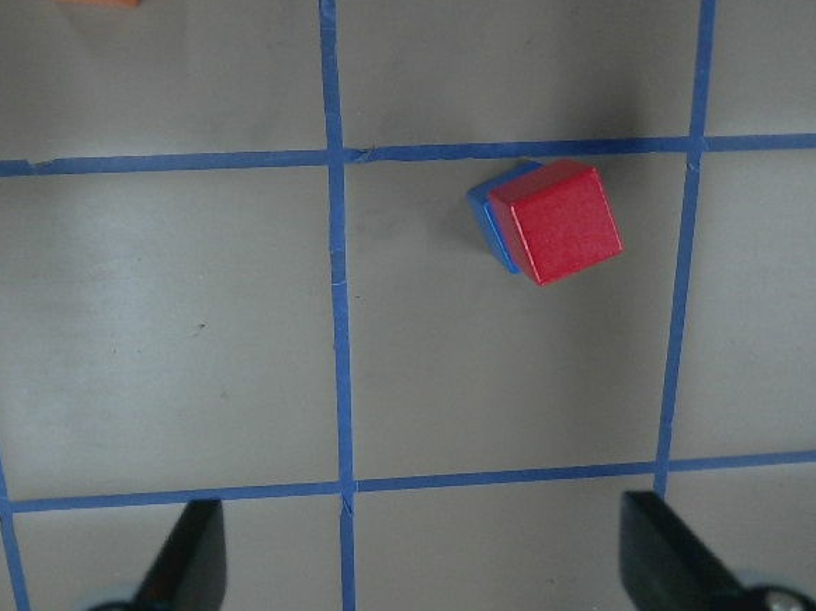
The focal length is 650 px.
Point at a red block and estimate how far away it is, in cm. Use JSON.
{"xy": [552, 211], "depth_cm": 33.7}
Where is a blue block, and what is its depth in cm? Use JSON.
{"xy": [476, 197], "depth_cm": 40.5}
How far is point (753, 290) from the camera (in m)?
0.458
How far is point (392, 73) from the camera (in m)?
0.405
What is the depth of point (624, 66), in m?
0.413
